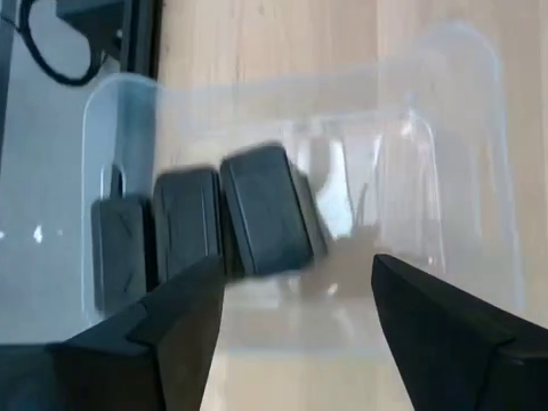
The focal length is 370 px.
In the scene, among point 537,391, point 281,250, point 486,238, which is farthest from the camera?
point 486,238

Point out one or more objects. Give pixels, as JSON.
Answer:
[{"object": "clear bin", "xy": [470, 148]}]

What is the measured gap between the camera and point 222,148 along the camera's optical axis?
0.844 ft

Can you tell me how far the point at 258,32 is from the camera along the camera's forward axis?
10.22 inches

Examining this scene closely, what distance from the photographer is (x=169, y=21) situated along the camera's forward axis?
0.906 feet

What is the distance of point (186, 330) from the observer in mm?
72

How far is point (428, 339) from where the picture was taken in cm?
7.8

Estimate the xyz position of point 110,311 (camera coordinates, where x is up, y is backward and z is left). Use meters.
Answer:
(-0.049, -0.167, 0.075)

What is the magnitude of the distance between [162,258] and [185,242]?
13 millimetres

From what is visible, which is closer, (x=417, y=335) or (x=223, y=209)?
(x=417, y=335)

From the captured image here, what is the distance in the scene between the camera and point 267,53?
257mm

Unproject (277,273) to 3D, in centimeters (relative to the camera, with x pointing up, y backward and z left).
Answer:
(-2.8, -15.3, -0.1)

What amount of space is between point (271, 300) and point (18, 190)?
1249 mm

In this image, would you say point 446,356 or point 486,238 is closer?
point 446,356

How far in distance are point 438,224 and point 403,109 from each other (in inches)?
2.93

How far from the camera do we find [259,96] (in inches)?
10.03

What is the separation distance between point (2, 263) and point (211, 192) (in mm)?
1365

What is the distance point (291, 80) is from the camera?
0.251m
